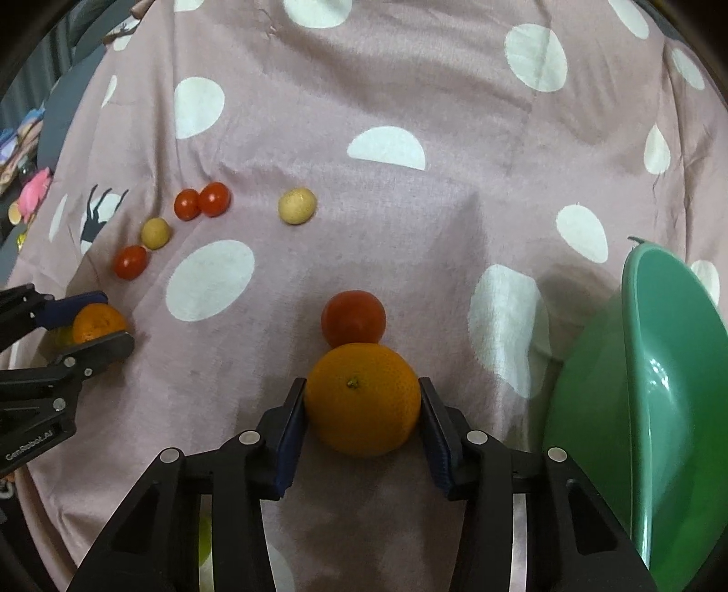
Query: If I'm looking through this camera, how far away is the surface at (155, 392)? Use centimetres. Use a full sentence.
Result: The range from the camera to the surface at (155, 392) is 12 centimetres.
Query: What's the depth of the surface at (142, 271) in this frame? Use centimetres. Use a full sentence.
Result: From where the picture was taken, the surface at (142, 271) is about 17 centimetres away.
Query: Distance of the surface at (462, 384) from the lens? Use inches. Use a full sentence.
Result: Looking through the camera, the surface at (462, 384) is about 4 inches away.
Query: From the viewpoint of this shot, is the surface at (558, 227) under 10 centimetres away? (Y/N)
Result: N
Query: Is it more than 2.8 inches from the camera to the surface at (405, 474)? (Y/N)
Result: Y
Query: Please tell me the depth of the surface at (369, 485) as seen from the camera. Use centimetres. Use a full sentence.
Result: Seen from the camera, the surface at (369, 485) lies at a depth of 10 centimetres.
